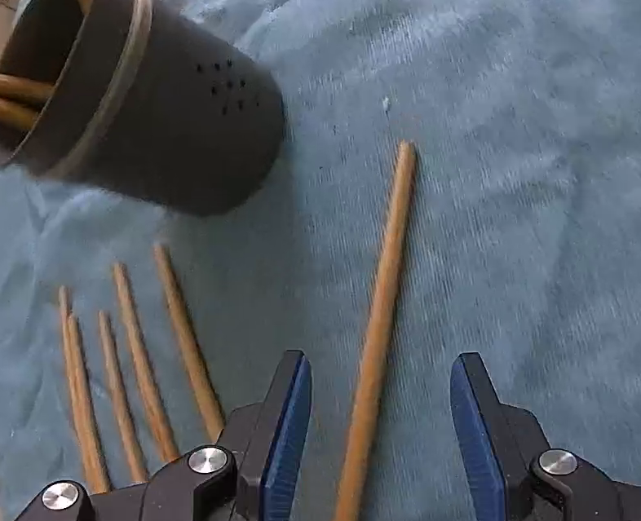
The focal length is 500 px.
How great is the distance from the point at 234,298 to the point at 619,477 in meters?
0.16

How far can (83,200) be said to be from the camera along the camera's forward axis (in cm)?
28.3

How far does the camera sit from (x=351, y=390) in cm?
17.5

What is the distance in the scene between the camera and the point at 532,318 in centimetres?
14.5

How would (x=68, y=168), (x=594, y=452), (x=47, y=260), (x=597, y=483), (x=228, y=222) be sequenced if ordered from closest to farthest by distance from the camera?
1. (x=597, y=483)
2. (x=594, y=452)
3. (x=68, y=168)
4. (x=228, y=222)
5. (x=47, y=260)

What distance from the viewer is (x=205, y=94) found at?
0.17m

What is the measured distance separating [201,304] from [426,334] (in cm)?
10.5

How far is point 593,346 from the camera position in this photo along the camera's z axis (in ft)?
0.44

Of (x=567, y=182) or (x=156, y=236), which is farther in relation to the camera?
(x=156, y=236)

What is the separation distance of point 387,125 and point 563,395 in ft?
0.37

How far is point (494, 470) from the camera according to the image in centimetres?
7.5

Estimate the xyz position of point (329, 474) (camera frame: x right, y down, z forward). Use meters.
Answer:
(0.002, 0.080, 0.176)

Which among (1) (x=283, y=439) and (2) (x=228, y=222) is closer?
(1) (x=283, y=439)

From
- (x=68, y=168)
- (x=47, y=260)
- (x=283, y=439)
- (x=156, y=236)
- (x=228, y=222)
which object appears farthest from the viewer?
(x=47, y=260)

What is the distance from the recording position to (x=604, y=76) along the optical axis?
0.450 ft

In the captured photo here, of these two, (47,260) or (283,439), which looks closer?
(283,439)

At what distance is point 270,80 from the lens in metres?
0.20

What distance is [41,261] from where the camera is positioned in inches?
12.04

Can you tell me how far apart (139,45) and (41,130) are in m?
0.04

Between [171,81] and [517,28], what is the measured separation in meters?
0.12

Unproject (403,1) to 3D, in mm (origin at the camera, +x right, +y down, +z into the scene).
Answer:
(31, -105, 181)

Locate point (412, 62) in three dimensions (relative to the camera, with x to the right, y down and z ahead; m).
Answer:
(0.034, -0.075, 0.176)

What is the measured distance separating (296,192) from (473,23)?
9.5 centimetres
